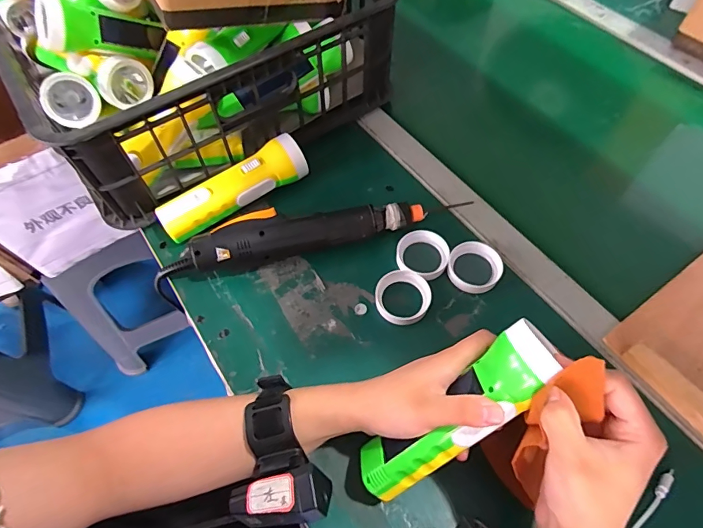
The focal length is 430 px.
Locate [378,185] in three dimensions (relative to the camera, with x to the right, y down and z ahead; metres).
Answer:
(0.033, -0.095, 0.515)

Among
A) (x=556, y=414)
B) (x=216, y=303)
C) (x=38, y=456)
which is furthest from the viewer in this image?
(x=216, y=303)

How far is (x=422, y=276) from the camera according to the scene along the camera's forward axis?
1.430ft

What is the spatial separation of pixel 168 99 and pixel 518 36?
2.440 feet

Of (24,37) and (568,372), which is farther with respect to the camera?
(24,37)

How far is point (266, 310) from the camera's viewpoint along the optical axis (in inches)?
17.02

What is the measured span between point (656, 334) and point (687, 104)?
0.468m

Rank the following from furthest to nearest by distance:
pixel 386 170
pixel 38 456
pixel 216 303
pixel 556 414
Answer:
pixel 386 170 → pixel 216 303 → pixel 38 456 → pixel 556 414

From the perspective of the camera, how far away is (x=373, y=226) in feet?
1.481

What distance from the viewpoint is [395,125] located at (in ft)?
1.882

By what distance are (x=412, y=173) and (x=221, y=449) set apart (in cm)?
36.9

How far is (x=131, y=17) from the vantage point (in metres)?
0.488

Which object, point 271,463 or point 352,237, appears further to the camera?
point 352,237

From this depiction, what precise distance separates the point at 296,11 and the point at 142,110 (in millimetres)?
215

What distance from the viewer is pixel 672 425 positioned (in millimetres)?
369

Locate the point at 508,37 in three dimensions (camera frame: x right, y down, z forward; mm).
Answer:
(321, -465, 875)

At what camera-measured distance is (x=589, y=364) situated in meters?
0.255

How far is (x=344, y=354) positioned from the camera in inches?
15.96

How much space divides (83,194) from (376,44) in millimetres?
495

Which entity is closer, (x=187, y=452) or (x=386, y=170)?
(x=187, y=452)

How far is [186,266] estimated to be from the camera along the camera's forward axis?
1.439 ft

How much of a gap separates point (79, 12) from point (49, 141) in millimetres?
182

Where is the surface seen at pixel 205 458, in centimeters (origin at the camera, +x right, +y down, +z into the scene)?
(-11.1, 14.8, 32.3)
